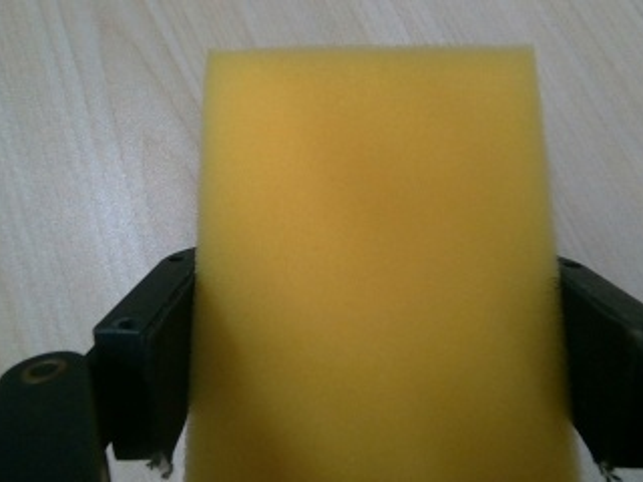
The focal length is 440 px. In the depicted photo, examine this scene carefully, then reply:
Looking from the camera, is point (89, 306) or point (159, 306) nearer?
point (159, 306)

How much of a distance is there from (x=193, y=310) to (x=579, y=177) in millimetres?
104

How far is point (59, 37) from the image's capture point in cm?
12.8

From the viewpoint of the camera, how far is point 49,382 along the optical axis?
60 millimetres

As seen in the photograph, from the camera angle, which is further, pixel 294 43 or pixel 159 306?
pixel 294 43

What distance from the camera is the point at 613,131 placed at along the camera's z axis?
0.12 metres

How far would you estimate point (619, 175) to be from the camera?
117 millimetres

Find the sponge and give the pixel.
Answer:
(370, 262)

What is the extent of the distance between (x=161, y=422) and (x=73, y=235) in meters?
0.07

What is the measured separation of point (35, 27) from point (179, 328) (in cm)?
11.2

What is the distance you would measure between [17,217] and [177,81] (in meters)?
0.06

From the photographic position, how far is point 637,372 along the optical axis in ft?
0.21

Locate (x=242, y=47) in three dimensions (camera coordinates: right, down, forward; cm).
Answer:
(-2.3, -5.6, 12.6)

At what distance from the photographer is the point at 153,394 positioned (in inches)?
2.64

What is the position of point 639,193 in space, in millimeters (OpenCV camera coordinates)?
(85, -13, 116)

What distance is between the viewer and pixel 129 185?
0.393 feet

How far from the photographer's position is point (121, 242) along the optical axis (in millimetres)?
117
